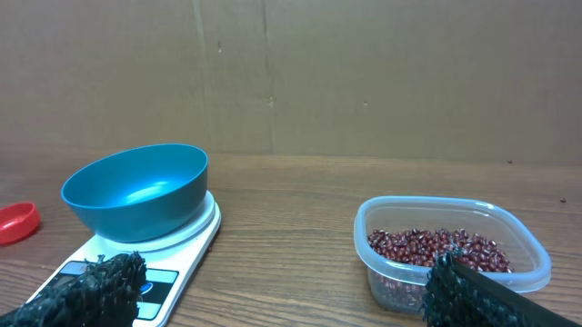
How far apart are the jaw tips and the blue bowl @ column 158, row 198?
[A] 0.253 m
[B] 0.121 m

A

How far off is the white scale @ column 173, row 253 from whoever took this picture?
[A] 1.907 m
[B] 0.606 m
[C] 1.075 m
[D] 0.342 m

D

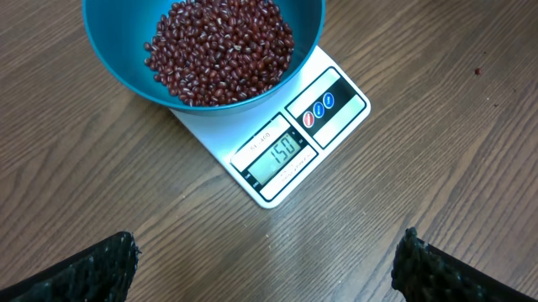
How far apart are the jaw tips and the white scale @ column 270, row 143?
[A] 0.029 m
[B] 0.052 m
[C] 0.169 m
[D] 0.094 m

C

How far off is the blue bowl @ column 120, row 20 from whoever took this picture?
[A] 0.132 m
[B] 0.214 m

B

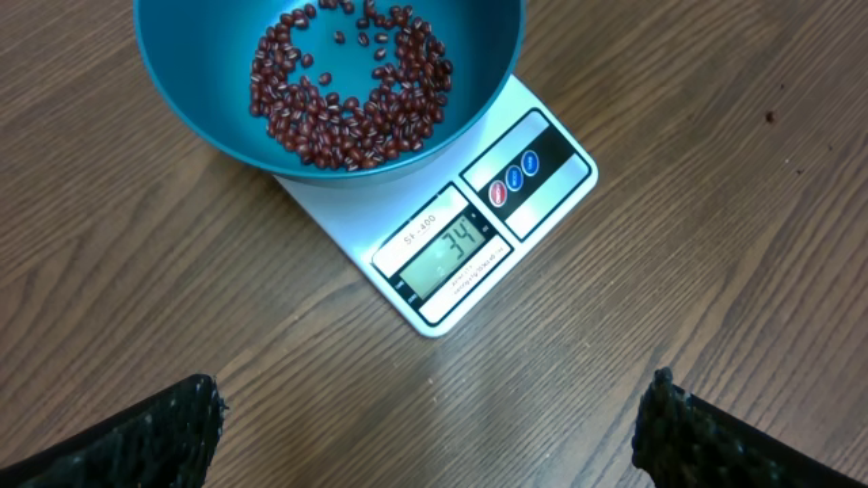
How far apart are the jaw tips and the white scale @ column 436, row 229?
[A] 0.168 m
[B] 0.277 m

A

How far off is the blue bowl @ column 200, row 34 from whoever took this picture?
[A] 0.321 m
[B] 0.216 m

B

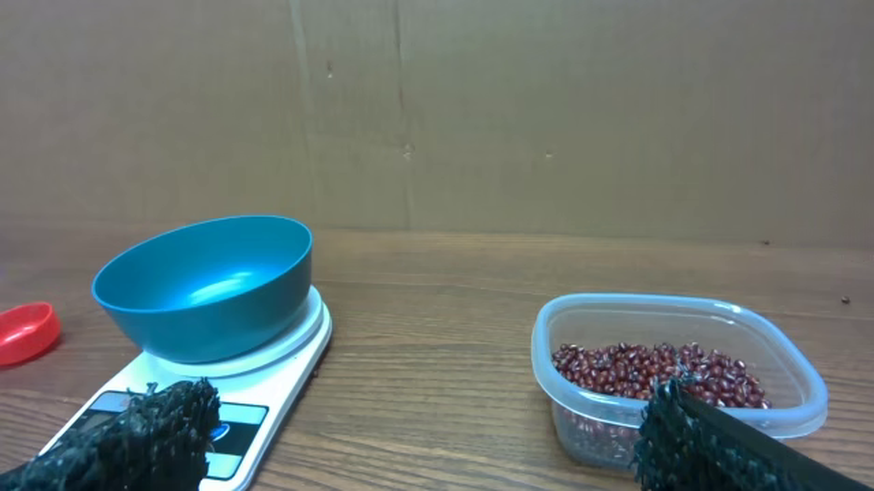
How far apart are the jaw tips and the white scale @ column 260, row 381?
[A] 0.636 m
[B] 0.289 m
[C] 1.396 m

B

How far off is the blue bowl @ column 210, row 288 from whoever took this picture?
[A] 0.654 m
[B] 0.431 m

B

